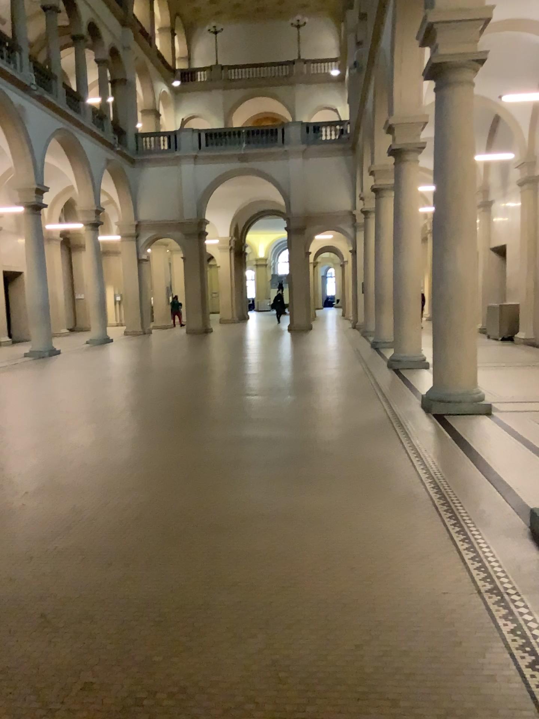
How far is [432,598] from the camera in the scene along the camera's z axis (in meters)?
2.96

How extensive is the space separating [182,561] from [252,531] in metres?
0.57

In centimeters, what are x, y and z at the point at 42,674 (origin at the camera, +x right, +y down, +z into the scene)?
(-93, 133, 245)

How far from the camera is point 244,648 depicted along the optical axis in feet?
8.52

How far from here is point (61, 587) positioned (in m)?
3.20

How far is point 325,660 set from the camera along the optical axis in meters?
2.50

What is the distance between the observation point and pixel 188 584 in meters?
3.19

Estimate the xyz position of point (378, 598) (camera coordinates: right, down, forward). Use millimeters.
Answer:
(554, 1235, 2980)

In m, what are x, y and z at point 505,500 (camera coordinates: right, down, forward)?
(1.65, 1.03, 4.15)

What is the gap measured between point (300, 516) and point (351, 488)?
2.11 feet

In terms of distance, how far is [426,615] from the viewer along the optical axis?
9.22 feet

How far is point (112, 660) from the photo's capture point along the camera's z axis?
2.53 m

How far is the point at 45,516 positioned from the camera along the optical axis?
4.15m

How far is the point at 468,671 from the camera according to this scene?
2404 mm
